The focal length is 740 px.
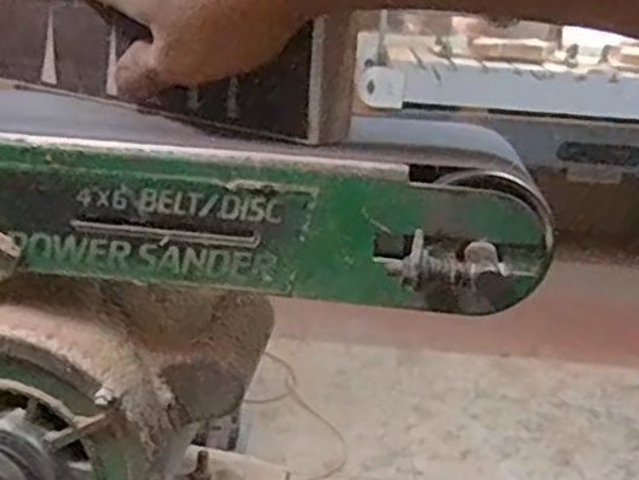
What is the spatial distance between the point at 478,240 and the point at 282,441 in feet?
4.955

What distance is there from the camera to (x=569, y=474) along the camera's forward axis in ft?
5.540

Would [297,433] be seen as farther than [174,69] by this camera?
Yes

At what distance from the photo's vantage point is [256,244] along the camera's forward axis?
31.4cm

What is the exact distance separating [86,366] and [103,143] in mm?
99

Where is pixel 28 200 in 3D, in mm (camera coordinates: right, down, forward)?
(-126, -17, 319)

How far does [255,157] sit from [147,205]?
0.050 m

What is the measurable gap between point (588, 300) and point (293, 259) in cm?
264.5

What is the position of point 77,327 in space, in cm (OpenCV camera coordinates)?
(-11.4, 4.1, 34.5)

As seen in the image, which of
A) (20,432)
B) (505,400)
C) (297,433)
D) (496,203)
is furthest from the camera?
(505,400)

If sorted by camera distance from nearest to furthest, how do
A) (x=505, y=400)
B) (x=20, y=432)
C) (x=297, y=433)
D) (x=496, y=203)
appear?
(x=496, y=203) < (x=20, y=432) < (x=297, y=433) < (x=505, y=400)

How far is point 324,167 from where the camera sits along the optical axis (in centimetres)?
30.3

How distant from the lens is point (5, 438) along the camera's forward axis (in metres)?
0.330

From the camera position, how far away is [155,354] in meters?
0.364

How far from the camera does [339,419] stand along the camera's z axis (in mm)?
1822

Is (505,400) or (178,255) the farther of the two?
(505,400)

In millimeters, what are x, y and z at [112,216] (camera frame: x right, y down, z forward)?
(-89, -10, 317)

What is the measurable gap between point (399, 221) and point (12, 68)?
26.8 centimetres

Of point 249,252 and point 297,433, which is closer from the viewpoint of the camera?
point 249,252

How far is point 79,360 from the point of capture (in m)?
0.328

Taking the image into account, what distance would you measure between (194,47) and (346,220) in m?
0.096

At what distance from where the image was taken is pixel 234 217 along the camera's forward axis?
1.022ft

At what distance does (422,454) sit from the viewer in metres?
1.722
